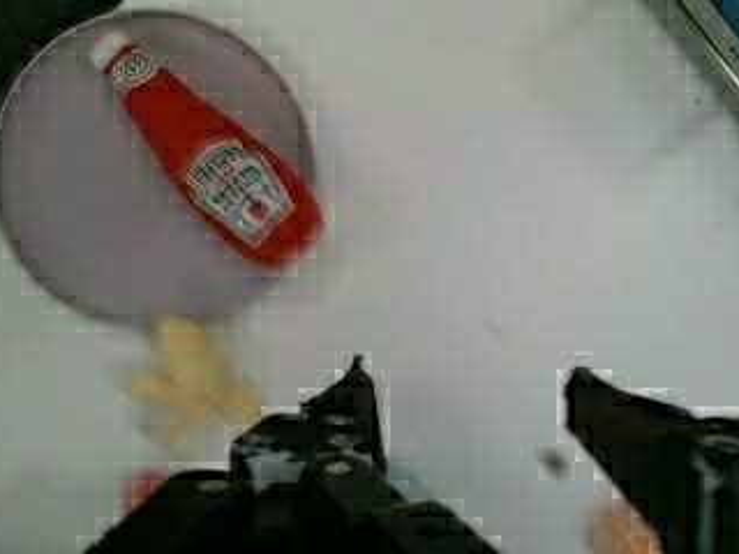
[request] Along the viewing direction, how far away is the ketchup @ (x=211, y=174)? Use cm.
[reply] ~50.9 cm
[request] How far is it from the ketchup @ (x=211, y=174) over to the plate @ (x=68, y=220)? Use cm.
[reply] ~12.2 cm
[request] Give me the depth of the spot at pixel (x=539, y=386). Use cm.
[reply] ~56.6 cm
